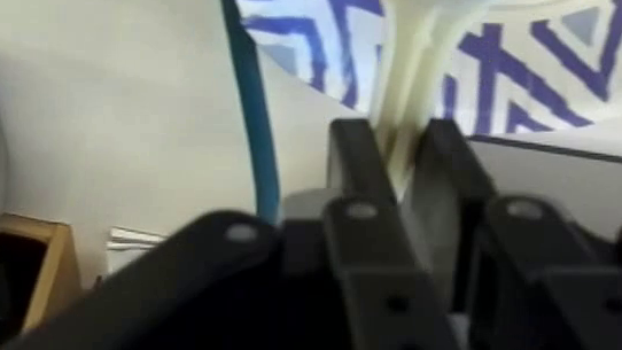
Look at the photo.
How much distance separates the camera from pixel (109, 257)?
Approx. 47.7 centimeters.

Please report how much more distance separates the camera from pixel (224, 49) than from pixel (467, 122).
Approx. 4.5 centimeters.

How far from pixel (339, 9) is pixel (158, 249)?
Approx. 15.1 centimeters.

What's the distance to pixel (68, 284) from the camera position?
Approx. 49.0 centimeters.

